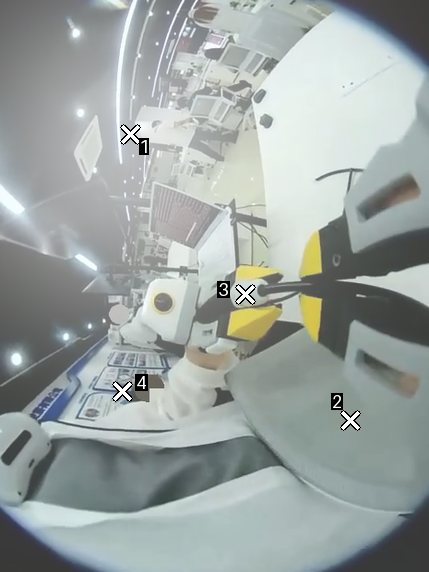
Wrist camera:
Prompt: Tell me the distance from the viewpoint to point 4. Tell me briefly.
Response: Point 4 sits about 215.0 centimetres away.

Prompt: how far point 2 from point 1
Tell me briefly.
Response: Around 672.7 centimetres, point to point.

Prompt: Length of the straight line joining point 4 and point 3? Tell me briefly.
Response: Looks like 278.1 centimetres.

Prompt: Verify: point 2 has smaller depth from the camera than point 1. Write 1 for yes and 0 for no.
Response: 1

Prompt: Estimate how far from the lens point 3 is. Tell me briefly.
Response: The depth is 14.1 centimetres.

